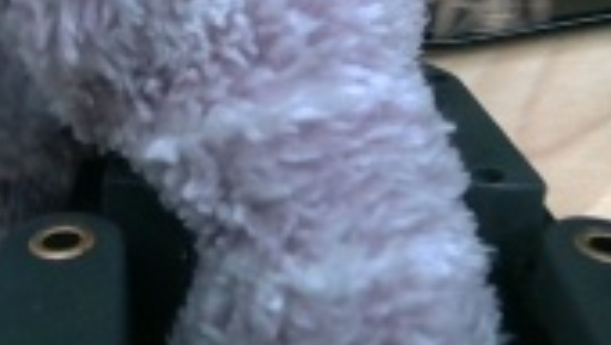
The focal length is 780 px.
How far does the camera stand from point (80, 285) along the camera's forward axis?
0.225 feet

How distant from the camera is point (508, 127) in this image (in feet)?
0.43

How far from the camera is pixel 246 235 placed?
2.63 inches

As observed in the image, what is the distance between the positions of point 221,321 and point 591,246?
36 millimetres

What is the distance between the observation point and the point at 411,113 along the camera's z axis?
68 mm

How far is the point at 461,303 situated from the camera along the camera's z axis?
0.226ft

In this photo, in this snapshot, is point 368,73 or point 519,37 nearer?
point 368,73

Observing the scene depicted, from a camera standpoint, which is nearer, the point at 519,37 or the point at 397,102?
the point at 397,102

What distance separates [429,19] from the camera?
12.9 centimetres

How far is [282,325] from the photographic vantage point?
0.217 ft

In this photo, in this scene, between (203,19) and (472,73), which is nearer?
(203,19)

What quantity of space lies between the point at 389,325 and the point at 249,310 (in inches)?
0.45

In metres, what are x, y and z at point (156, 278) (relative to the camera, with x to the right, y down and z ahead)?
(-0.016, 0.011, 0.081)

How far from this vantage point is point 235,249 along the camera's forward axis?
0.07m

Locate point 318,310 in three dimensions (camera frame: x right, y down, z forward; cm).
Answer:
(0.1, 1.1, 6.6)

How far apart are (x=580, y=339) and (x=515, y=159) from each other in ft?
0.08

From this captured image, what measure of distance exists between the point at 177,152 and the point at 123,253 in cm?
1.2

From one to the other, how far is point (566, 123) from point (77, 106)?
8.7cm

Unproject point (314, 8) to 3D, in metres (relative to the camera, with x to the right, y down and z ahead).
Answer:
(0.001, -0.014, 0.066)

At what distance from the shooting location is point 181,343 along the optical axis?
74 mm
